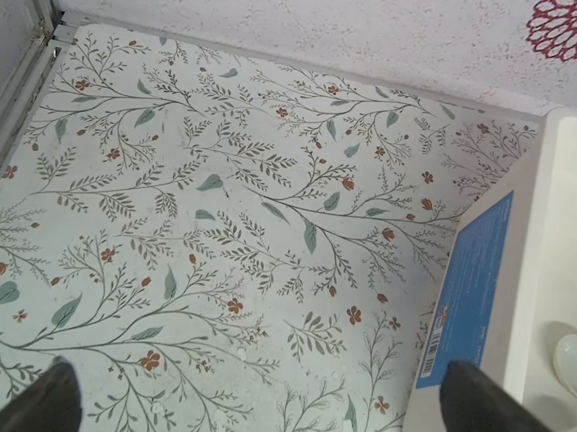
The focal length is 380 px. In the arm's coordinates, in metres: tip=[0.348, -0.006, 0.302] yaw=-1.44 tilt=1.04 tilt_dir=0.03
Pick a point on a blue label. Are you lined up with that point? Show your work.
Blue label: pixel (462, 314)
Where the gripper would land if it went straight down: (208, 416)
Gap right in the picture ≈ 0.222 m
Gap up in the picture ≈ 0.071 m
Picture right, in the arm's axes = (cos(yaw), sin(yaw)) = (cos(-1.44), sin(-1.44)) = (0.130, -0.991)
Picture up, in the arm's axes = (-sin(yaw), cos(yaw)) = (0.991, 0.130)
Move = gap right × picture right + gap up × picture up = 0.222 × (0.130, -0.991) + 0.071 × (0.991, 0.130) = (0.099, -0.211) m
Goal = tip + move = (0.348, -0.006) + (0.099, -0.211) = (0.447, -0.217) m
Length of the move = √(0.099² + (-0.211)²) = 0.233 m
Lined up (within 0.02 m)? 0.233 ≥ 0.02, so no
